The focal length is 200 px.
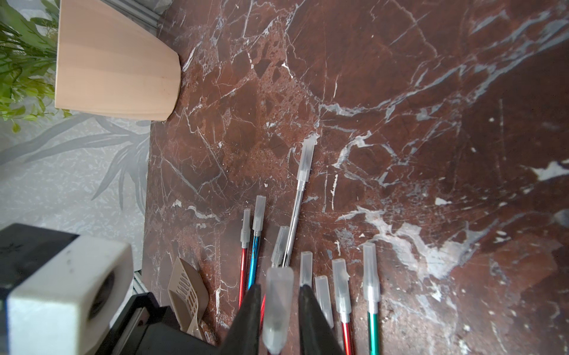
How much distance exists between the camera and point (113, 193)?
1.876ft

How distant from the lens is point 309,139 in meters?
0.208

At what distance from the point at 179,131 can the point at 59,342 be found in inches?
16.65

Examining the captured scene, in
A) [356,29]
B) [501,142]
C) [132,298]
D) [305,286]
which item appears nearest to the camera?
[305,286]

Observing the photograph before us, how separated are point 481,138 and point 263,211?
0.200 m

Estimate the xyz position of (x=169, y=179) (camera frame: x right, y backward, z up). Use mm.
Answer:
(-248, -462, -2)

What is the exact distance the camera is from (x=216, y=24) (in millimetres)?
350

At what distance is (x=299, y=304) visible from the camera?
0.291ft

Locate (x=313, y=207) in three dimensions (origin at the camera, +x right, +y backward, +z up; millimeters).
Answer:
(37, -206, -28)

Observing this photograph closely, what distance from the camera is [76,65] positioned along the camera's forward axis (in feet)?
1.007

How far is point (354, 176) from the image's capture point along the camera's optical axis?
180 millimetres

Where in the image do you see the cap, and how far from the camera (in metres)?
(277, 307), 0.085 metres

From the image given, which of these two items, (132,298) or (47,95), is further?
(47,95)

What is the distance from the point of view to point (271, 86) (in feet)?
0.832

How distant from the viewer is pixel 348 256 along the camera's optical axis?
180 mm

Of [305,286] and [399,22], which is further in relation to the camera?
[399,22]

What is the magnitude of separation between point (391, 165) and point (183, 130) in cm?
40.2

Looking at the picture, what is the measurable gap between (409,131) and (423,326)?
13.3 centimetres
